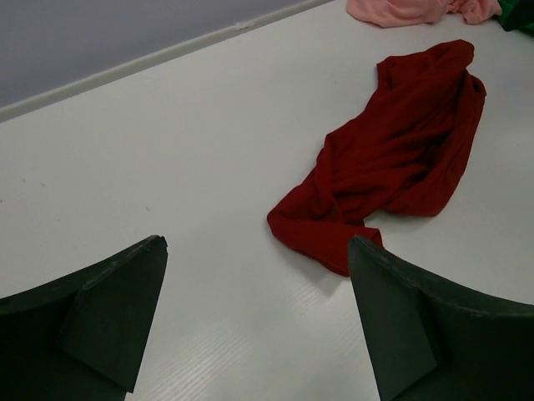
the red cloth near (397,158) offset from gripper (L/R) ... right: 18 cm
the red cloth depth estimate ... 43 cm
